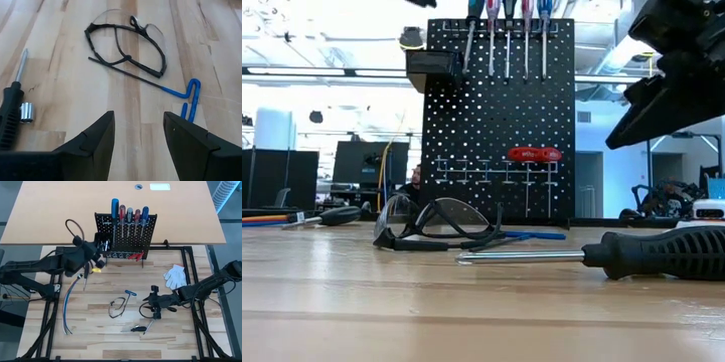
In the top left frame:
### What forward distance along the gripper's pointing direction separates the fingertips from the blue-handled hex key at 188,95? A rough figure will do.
~12 centimeters

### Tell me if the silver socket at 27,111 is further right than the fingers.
no

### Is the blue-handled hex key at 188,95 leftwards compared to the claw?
no

